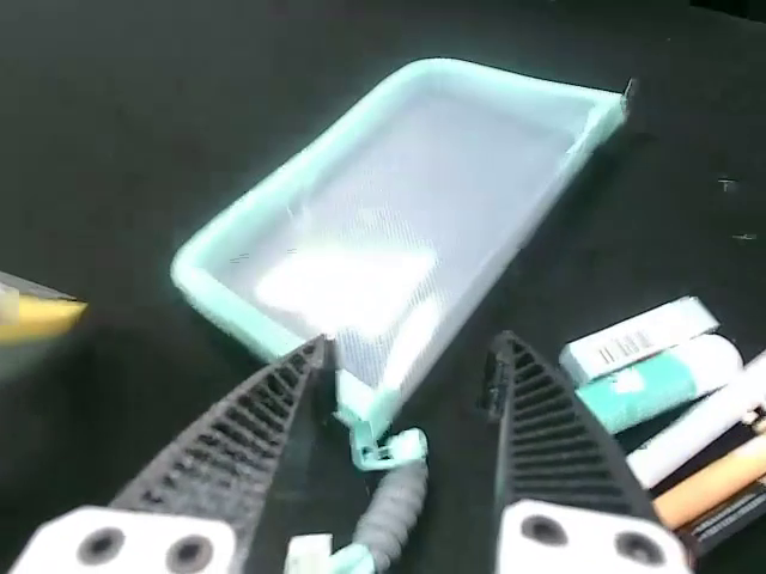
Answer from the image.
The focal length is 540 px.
Question: In the real world, how wide is the white eraser at [640, 339]?
Answer: roughly 0.7 inches

Question: Work out how far the teal stick at [658, 377] is from the camera's viewpoint.
Answer: roughly 8.2 inches

Question: Find the distance between the white eraser at [640, 339] and the camera.
Answer: roughly 8.6 inches

Question: how far is the white eraser at [640, 339] from the teal stick at [658, 377] in real life
Answer: roughly 0.7 inches

